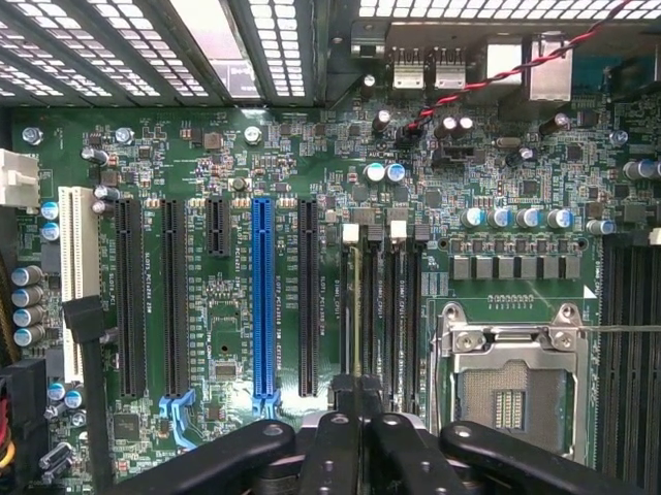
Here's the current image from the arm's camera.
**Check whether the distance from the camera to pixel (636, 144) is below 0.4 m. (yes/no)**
yes

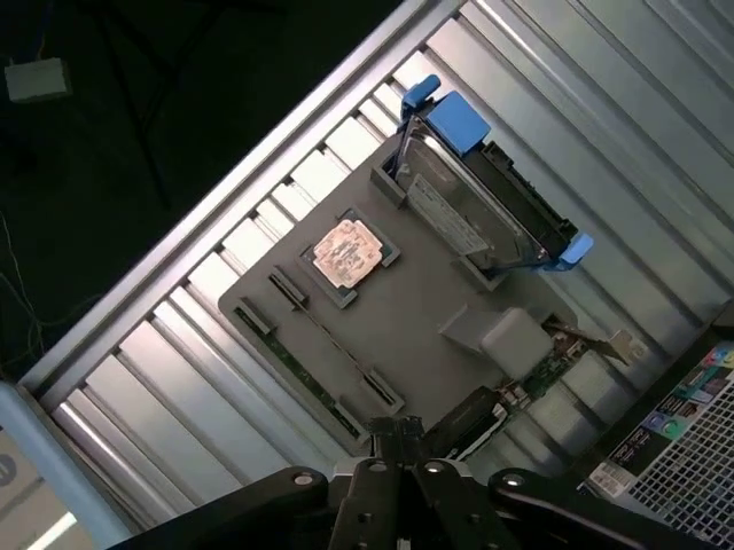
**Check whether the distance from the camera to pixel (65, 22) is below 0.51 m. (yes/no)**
no

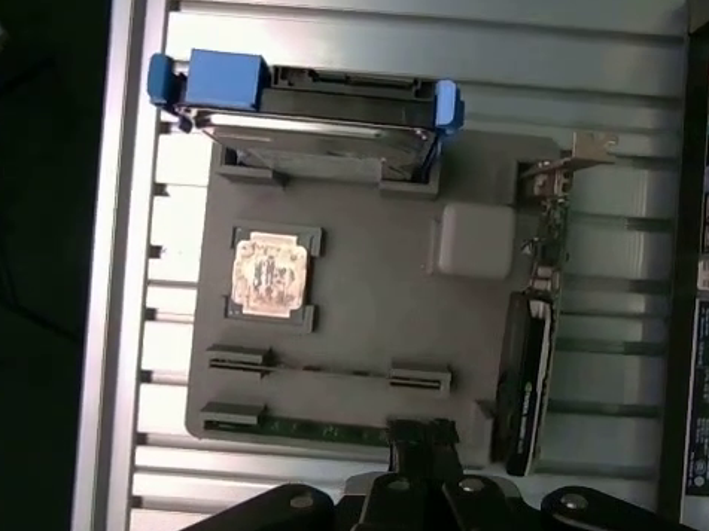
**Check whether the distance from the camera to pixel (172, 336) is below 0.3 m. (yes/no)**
no

